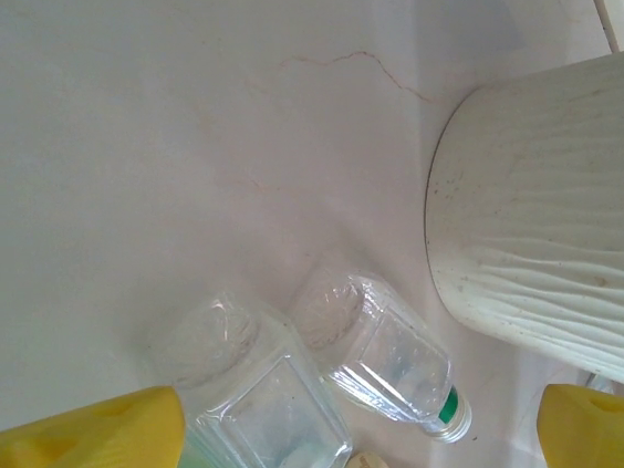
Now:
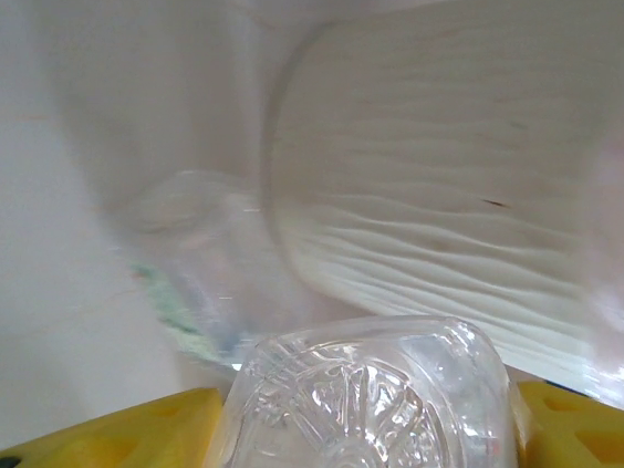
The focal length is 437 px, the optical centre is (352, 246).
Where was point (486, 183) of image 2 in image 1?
out of view
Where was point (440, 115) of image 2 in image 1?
[595, 166]
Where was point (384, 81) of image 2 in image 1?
[536, 139]
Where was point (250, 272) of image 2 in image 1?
[412, 308]
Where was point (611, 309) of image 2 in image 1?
out of view
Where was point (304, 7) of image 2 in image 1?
[454, 80]
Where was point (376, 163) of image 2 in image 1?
[533, 209]
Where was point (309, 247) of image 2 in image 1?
[465, 285]
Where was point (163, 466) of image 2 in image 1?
on the gripper
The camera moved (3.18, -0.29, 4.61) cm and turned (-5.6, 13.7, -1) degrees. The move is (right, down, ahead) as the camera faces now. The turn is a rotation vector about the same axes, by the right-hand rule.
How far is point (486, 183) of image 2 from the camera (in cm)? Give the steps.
Same point in image 1: out of view, so can't triangulate
Estimated depth ≈ 19.2 cm
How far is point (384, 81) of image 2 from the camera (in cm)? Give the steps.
Same point in image 1: (536, 139)
Lens distortion: small
With the camera's turn undone = (536, 139) rotated by (5.6, -13.7, 1) degrees = (428, 104)
Parallax in x = 428 − 384 = 44 px
Pixels from centre = 428 − 352 = 76 px
Depth = (focal length × move right − pixels from centre × move ahead) ÷ parallax = (437 × 3.18 − 76 × 4.61) ÷ 44 = (1389.66 − 350.36) ÷ 44 = 1039.3 ÷ 44 = 23.6 cm
